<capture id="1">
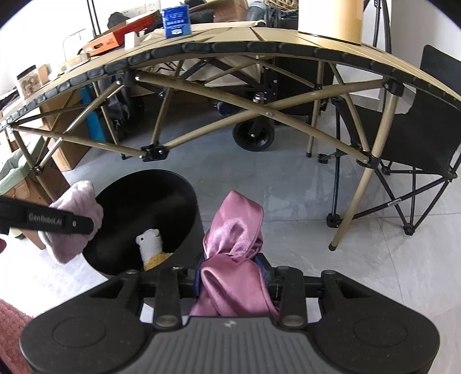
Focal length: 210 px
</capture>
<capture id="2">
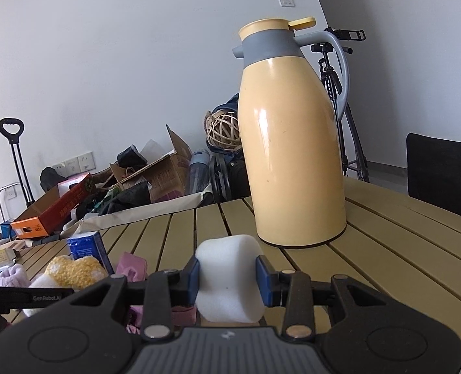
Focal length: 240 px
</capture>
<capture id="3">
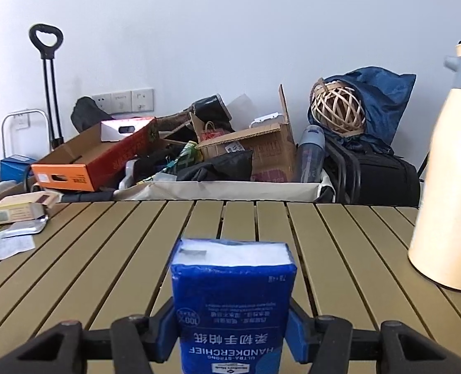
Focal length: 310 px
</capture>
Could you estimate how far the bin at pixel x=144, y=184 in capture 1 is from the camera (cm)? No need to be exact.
40
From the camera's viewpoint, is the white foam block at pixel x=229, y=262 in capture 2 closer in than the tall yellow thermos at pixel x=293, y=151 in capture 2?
yes
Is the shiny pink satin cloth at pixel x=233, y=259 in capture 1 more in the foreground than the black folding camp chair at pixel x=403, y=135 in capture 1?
yes
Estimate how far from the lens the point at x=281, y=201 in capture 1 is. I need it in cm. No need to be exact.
67
